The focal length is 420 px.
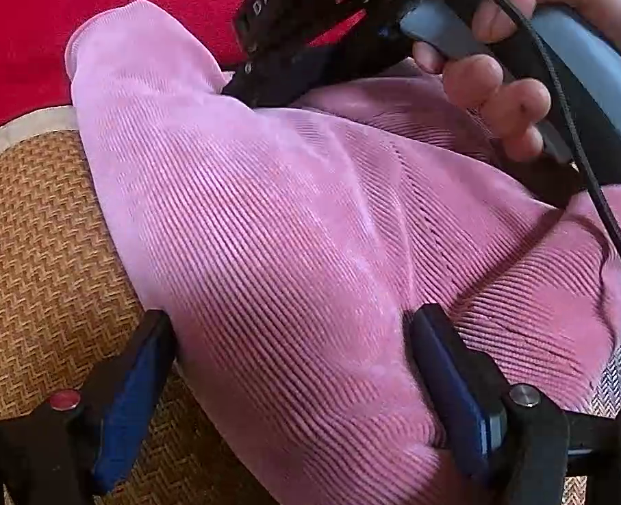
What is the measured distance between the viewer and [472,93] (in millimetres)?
138

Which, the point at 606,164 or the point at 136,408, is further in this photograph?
the point at 606,164

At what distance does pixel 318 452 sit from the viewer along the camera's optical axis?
9.0 cm

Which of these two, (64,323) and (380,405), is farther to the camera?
(64,323)

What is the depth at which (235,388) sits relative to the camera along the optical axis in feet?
0.342

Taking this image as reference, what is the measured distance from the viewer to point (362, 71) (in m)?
0.196

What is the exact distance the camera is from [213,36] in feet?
1.021

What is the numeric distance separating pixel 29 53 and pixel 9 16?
40 mm

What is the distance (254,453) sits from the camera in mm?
102

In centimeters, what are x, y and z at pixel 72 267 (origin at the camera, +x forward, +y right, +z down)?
(17.6, -11.2, 1.0)

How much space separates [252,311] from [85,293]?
10.4 centimetres

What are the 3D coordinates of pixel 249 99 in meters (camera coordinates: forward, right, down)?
(0.181, -0.028, -0.069)

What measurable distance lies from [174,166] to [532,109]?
12.4 cm

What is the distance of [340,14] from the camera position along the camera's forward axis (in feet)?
0.451

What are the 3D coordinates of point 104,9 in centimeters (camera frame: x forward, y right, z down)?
(26.2, -16.3, -18.9)

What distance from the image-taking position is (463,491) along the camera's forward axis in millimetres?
77

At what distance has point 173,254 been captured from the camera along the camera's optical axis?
0.399 ft

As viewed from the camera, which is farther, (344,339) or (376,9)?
(376,9)

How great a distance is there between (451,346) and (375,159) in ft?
0.254

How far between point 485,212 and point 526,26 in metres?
0.066

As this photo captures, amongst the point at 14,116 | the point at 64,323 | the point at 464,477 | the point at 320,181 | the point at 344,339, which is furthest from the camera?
the point at 14,116

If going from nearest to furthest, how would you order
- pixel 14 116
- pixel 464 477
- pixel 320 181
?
pixel 464 477
pixel 320 181
pixel 14 116

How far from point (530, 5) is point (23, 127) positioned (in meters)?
0.301
